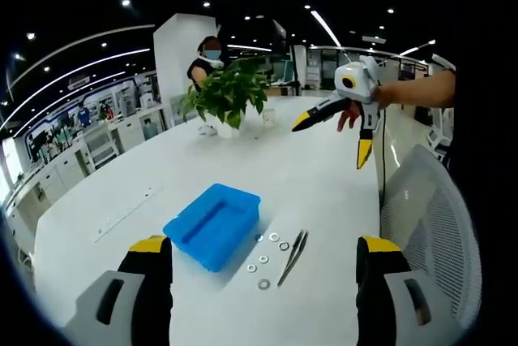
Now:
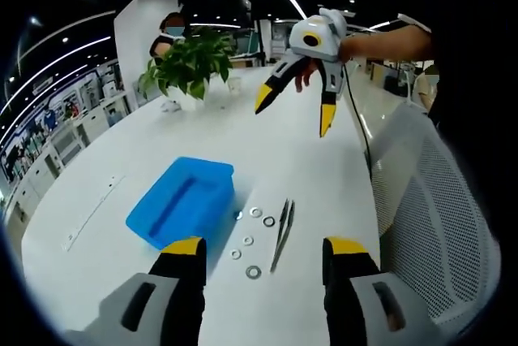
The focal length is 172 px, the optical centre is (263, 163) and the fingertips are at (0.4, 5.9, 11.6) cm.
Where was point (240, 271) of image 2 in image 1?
[253, 283]
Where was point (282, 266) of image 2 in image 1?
[289, 282]
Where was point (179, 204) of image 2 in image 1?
[210, 222]
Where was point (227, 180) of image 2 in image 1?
[254, 208]
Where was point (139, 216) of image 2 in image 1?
[176, 227]
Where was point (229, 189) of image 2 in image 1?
[255, 216]
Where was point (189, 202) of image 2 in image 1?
[219, 222]
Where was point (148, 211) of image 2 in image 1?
[184, 224]
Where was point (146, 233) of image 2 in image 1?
[179, 241]
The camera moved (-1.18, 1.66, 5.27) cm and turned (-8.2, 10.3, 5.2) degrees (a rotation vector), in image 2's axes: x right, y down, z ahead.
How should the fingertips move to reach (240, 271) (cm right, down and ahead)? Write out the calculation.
Same point in image 1: (253, 283)
Lens distortion: too large to triangulate
Estimated depth ≈ 18.8 cm
Right of the camera ≈ -2.9 cm
Down from the camera ≈ 14.0 cm
From the fingertips = (right, down, depth) - fingertips = (-2.9, 14.0, 18.8) - (0.4, 5.9, 11.6) = (-3.3, 8.1, 7.2) cm
Between the fingers? no
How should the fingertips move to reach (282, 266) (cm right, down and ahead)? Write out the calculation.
Same point in image 1: (289, 282)
Lens distortion: too large to triangulate
Estimated depth ≈ 19.2 cm
Right of the camera ≈ 2.5 cm
Down from the camera ≈ 13.4 cm
From the fingertips = (right, down, depth) - fingertips = (2.5, 13.4, 19.2) - (0.4, 5.9, 11.6) = (2.1, 7.5, 7.6) cm
Between the fingers? no
